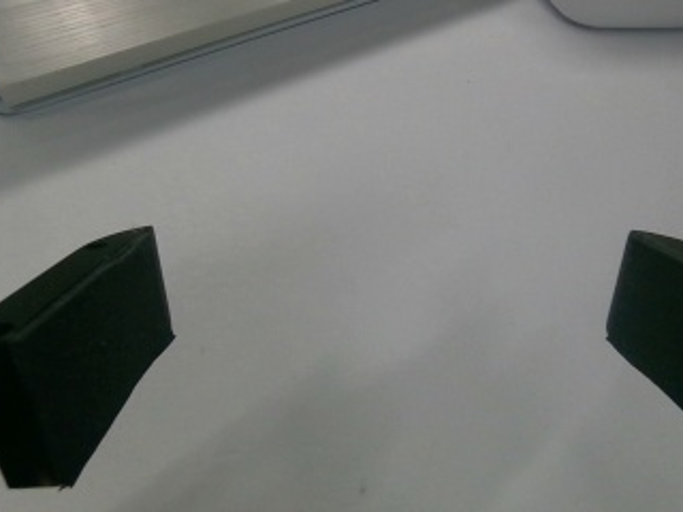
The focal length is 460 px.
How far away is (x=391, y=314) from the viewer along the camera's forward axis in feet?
0.508

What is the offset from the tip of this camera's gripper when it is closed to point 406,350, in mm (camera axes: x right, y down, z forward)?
(7, 28, 36)

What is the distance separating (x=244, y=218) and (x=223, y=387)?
6.6 cm

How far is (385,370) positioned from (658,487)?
8.2 cm

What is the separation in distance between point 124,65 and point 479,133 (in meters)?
0.168

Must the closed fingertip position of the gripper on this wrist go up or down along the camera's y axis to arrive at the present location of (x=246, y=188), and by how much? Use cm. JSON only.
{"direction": "up", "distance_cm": 2.9}

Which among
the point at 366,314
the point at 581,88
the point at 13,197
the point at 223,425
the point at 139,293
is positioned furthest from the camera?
the point at 581,88

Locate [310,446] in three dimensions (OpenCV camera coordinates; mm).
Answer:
(-8, 53, 128)

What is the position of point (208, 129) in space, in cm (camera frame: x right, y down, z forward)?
(-5.9, -5.6, 20.7)

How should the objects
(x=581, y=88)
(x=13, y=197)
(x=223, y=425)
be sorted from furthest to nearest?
(x=581, y=88)
(x=13, y=197)
(x=223, y=425)

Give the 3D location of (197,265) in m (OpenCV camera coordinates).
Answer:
(-0.050, 0.003, 0.163)

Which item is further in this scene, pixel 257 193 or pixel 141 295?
pixel 257 193

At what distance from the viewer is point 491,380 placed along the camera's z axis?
0.142 m

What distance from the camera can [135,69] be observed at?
0.223 meters

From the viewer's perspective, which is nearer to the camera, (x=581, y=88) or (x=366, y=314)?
(x=366, y=314)

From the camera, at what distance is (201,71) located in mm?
233

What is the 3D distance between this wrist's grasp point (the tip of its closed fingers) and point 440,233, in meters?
0.071

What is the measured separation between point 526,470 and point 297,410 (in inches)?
2.60

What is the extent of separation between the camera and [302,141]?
0.672ft

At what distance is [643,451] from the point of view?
0.131 m

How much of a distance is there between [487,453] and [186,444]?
8.3cm

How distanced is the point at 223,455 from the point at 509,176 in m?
0.155

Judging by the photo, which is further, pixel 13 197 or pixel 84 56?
pixel 84 56

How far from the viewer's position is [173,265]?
163 mm

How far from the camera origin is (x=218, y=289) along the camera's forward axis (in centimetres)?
15.8

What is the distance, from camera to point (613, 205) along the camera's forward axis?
0.627ft

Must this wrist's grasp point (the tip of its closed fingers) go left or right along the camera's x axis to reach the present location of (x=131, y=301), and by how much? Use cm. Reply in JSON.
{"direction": "left", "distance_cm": 5.1}
